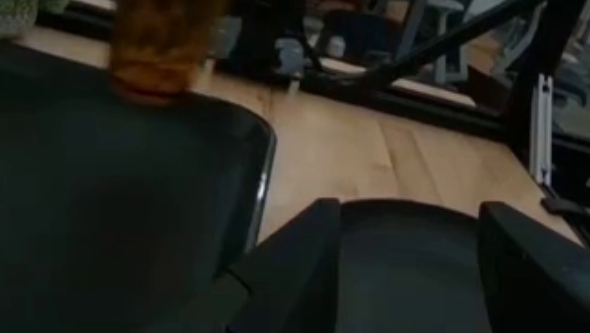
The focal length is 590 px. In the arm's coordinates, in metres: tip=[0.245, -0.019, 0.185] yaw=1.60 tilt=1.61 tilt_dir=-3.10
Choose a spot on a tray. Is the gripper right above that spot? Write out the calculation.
Tray: pixel (11, 207)
Going straight down, the gripper lands: below the image
Gap right in the image ≈ -0.196 m
Gap up in the image ≈ 0.247 m
Image right, in the arm's axes = (cos(yaw), sin(yaw)) = (cos(1.60), sin(1.60)) = (-0.029, 1.000)
Image up, in the arm's axes = (-sin(yaw), cos(yaw)) = (-1.000, -0.029)
Move = gap right × image right + gap up × image up = -0.196 × (-0.029, 1.000) + 0.247 × (-1.000, -0.029) = (-0.241, -0.203) m
Target = tip + move = (0.245, -0.019) + (-0.241, -0.203) = (0.004, -0.222) m
Distance to move = √((-0.241)² + (-0.203)²) = 0.315 m
Lined up (within 0.02 m)? 0.315 ≥ 0.02, so no
